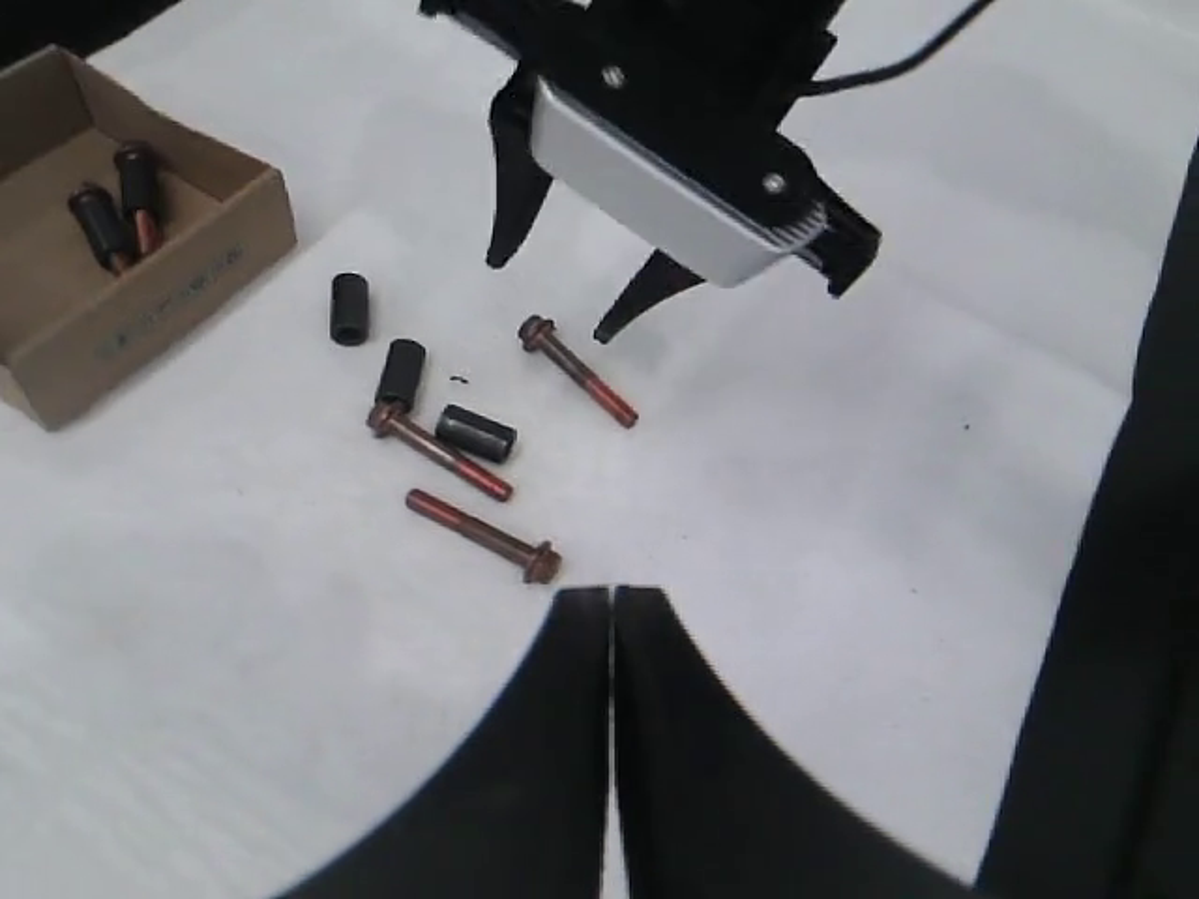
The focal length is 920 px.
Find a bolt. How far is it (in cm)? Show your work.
Position in the image: (577, 368)
Endpoints: (524, 324), (636, 412)
Apparent size = √((636 − 524)² + (412 − 324)²) = 142 px
Real size ≈ 7.0 cm
Depth = focal length × real size / apparent size = 920 × 7.0 / 142 = 45.4 cm
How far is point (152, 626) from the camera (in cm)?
36.0
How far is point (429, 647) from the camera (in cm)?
37.0
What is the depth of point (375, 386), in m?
0.434
